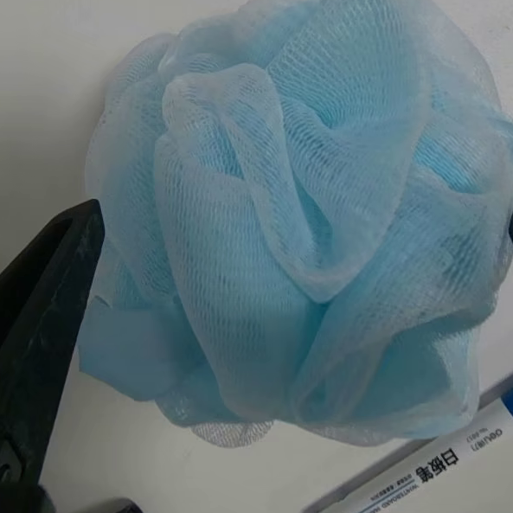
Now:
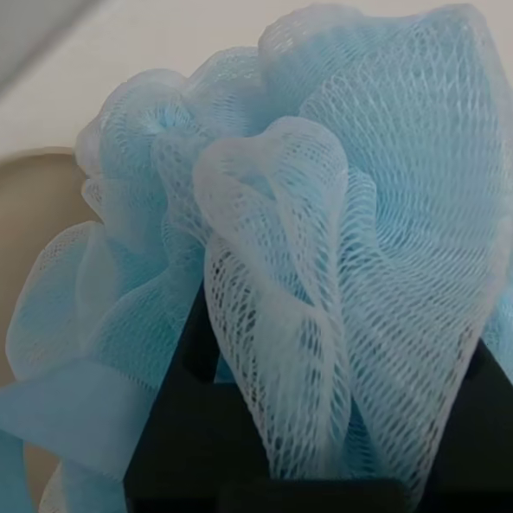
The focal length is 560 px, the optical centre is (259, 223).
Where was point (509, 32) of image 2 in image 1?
out of view
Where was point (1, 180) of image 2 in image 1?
out of view
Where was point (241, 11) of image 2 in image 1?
out of view
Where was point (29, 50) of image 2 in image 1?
out of view
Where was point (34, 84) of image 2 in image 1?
out of view
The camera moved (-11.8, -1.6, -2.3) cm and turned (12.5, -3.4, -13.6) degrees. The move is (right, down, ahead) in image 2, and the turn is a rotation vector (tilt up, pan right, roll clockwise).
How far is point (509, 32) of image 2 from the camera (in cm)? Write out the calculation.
Same point in image 1: out of view, so can't triangulate
Depth ≈ 25.7 cm
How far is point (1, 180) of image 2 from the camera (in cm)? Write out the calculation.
Same point in image 1: out of view, so can't triangulate
Depth ≈ 30.6 cm
